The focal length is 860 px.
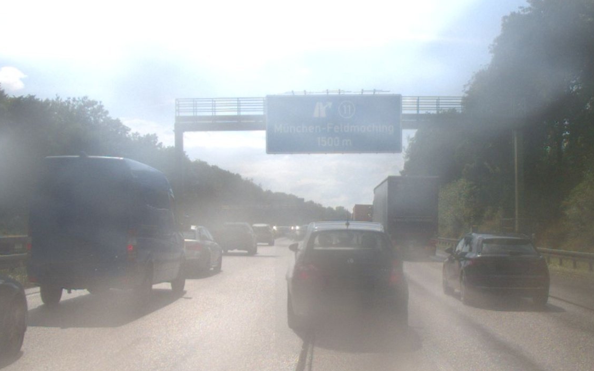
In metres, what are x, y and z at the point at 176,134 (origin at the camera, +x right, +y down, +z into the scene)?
(-7.09, -2.85, 51.25)

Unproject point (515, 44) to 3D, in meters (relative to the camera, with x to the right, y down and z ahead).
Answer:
(13.11, -8.07, 51.05)

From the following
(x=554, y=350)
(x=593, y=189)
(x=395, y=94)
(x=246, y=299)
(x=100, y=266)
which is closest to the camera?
(x=554, y=350)

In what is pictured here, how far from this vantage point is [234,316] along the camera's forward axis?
47.1 feet

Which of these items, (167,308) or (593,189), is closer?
(167,308)

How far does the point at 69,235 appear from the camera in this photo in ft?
50.0

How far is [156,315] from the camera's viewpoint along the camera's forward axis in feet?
48.3

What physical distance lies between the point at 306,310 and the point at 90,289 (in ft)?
17.2

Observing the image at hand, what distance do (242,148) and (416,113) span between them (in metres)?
10.5

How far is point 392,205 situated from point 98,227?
28341mm

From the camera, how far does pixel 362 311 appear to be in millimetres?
11435

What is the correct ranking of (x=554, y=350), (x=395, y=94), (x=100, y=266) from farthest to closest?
(x=395, y=94)
(x=100, y=266)
(x=554, y=350)

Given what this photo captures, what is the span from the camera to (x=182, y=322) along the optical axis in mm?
13326

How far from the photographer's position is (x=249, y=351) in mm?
10643

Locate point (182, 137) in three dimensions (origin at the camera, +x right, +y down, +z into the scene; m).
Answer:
(-6.76, -2.68, 51.33)

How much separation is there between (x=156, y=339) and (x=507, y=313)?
22.0 feet

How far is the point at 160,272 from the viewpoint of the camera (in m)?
17.2

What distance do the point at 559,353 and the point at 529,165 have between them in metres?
51.4

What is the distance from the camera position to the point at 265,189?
5065 centimetres

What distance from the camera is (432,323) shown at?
1349cm

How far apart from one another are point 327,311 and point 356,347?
2.71 ft

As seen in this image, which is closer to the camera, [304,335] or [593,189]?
[304,335]

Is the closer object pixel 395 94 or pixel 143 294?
pixel 143 294
